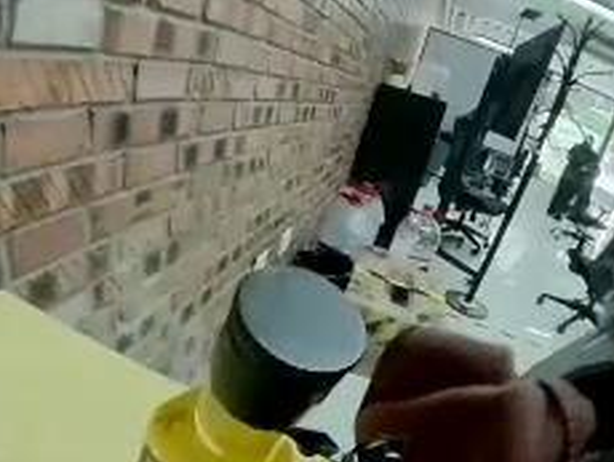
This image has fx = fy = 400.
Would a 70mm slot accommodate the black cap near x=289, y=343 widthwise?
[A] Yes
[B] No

A

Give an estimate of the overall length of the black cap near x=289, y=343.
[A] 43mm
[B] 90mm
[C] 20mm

A

